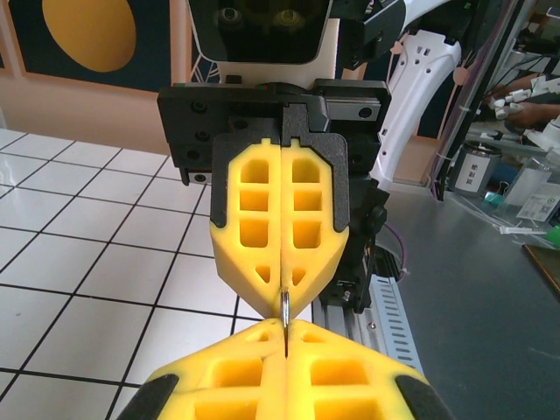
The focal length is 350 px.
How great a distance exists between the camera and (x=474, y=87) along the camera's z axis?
2.190 ft

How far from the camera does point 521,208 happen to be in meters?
0.699

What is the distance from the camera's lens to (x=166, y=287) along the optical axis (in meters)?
0.453

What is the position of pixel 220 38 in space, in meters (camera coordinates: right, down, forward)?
(-0.021, -0.064, 0.127)

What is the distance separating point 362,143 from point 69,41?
2.510 feet

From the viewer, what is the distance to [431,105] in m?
0.732

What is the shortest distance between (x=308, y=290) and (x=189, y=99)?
0.292 feet

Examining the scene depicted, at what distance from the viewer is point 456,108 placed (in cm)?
71.0

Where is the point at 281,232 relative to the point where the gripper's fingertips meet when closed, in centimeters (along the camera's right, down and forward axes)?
(0.0, -2.7, 2.8)

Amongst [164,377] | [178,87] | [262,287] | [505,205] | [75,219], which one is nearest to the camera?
[164,377]

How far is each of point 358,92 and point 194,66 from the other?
0.640 m

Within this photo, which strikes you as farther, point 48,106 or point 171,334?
point 48,106

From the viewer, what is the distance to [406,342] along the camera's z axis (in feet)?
1.443

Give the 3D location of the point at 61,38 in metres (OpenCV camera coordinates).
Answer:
(-0.436, -0.348, 0.690)

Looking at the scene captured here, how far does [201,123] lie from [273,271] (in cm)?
7.4

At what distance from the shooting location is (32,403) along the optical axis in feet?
1.044

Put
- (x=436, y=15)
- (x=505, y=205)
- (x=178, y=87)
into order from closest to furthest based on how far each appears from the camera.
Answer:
(x=178, y=87) → (x=436, y=15) → (x=505, y=205)

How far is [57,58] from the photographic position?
2.329ft

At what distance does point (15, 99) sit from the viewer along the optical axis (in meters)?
0.759

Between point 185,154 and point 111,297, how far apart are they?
0.336m

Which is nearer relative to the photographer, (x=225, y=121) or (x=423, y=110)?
(x=225, y=121)

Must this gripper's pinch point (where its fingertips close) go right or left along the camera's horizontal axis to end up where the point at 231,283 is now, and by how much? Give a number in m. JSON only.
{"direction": "left", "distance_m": 0.019}

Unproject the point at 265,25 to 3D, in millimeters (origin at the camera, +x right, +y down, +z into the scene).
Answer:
(-4, -63, 117)

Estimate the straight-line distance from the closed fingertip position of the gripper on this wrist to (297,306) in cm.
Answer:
2.7

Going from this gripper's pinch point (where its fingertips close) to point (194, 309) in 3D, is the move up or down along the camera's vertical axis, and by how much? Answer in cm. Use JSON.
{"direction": "down", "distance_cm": 8.7}

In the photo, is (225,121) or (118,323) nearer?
(225,121)
